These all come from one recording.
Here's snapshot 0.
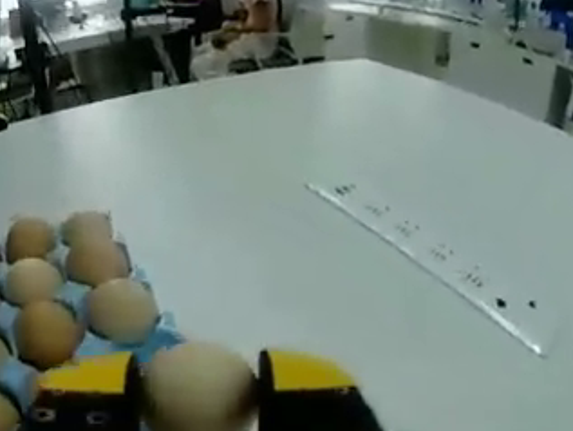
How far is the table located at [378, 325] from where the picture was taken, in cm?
25.0 centimetres
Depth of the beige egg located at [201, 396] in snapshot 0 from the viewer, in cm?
9.3 centimetres
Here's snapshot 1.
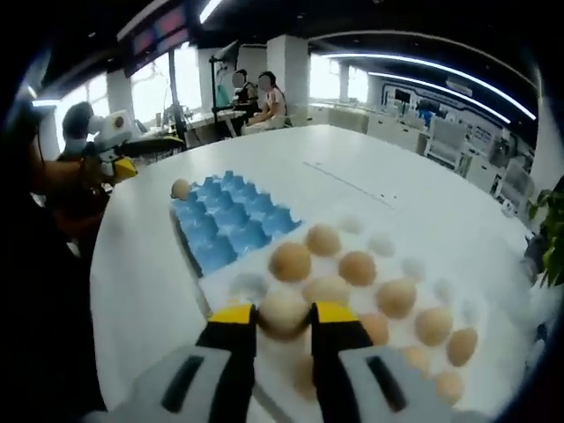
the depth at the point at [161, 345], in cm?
12.8 centimetres
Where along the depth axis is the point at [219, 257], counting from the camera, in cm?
20.6 centimetres
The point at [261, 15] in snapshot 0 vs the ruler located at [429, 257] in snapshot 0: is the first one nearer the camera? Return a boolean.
false
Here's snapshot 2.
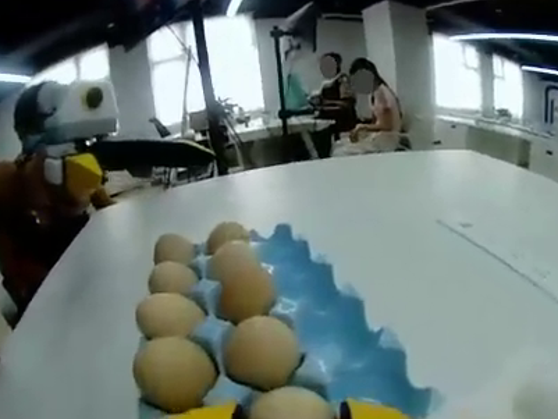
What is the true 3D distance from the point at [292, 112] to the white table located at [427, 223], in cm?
159.9 centimetres
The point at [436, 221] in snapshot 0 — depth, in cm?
35.4 centimetres
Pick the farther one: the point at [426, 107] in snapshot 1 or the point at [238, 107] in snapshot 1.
the point at [426, 107] in snapshot 1
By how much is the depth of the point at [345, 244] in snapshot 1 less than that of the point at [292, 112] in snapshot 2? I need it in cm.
159.8 centimetres
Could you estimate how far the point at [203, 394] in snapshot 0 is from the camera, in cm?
9.3 centimetres
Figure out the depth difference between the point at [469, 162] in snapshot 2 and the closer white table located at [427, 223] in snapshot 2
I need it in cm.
34.1 centimetres
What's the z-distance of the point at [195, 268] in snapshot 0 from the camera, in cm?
28.5 centimetres
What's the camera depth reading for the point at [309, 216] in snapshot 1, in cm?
30.0 centimetres
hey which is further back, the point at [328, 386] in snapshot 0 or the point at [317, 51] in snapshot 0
the point at [317, 51] in snapshot 0
